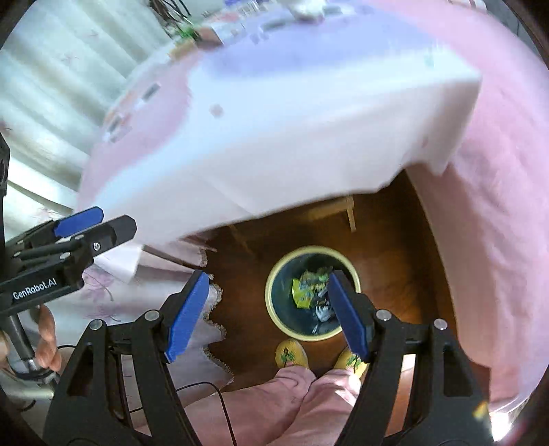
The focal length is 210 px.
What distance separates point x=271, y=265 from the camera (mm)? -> Approx. 782 millimetres.
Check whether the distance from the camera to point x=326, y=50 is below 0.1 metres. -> No.
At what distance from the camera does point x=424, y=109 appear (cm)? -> Approx. 13.5 centimetres.
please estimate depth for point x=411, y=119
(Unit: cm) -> Approx. 14.5 centimetres.
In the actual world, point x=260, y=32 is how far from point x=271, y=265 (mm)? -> Approx. 725 millimetres.
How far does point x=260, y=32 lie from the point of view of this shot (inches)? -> Approx. 9.6 inches.
